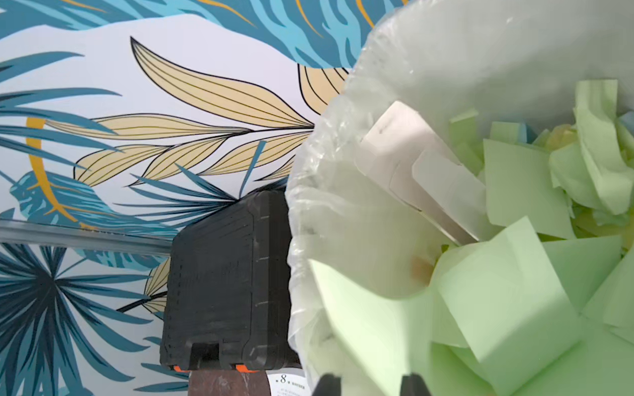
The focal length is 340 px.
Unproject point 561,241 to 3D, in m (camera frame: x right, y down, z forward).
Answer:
(0.133, 0.022, 0.166)

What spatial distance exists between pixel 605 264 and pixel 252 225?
0.53 metres

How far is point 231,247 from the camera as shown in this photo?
65.1 centimetres

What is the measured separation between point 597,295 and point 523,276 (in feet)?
0.19

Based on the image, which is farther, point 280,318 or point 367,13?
point 280,318

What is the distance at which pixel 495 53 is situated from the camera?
18.2cm

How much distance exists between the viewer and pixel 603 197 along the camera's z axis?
16.9cm

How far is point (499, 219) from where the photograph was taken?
0.18 m

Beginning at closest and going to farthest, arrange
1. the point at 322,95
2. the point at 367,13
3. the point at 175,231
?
the point at 367,13, the point at 322,95, the point at 175,231

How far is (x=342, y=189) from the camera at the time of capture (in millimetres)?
199

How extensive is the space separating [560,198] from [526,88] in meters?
0.07

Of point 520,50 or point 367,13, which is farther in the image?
point 367,13

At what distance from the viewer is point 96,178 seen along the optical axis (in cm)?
61.8

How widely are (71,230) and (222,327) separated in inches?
16.20

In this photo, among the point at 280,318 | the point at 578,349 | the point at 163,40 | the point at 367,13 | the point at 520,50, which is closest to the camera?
the point at 578,349

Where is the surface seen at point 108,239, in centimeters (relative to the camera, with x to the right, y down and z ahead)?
(-45.3, 8.6, 83.7)

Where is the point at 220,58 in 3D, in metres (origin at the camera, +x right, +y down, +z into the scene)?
(-0.102, -0.141, 0.389)

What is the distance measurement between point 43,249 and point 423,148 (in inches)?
33.49

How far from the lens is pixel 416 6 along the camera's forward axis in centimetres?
16.5

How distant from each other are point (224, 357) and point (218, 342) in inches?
1.47

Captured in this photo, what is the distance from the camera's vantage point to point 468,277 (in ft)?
0.52

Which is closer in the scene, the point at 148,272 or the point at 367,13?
the point at 367,13

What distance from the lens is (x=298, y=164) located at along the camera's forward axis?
203mm
